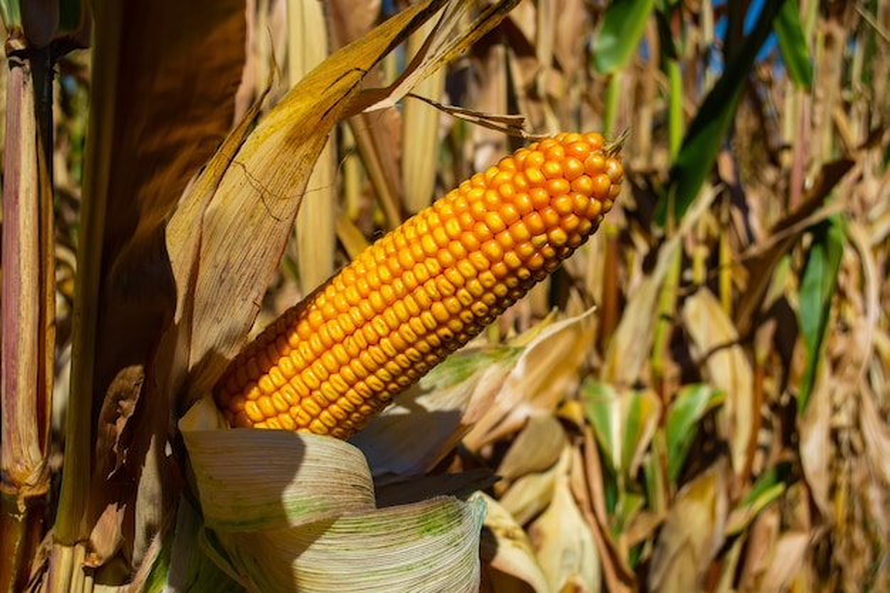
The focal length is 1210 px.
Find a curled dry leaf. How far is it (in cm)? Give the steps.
Position in the image: (724, 370)
Edges: (700, 290), (747, 465)
Apparent size = √((747 − 700)² + (465 − 290)²) = 181 px
Real size ≈ 16.5 cm
Distance from the camera = focal length × real size / apparent size = 1210 × 16.5 / 181 = 110.3 cm
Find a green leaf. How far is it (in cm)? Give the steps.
Position in the image: (818, 297)
Edges: (801, 410), (829, 219)
Apparent size = √((829 − 801)² + (410 − 219)²) = 193 px
Real size ≈ 17.4 cm
Distance from the camera = focal length × real size / apparent size = 1210 × 17.4 / 193 = 109.1 cm
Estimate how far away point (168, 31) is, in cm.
61.5
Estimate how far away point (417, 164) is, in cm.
88.8
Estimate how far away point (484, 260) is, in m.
0.66
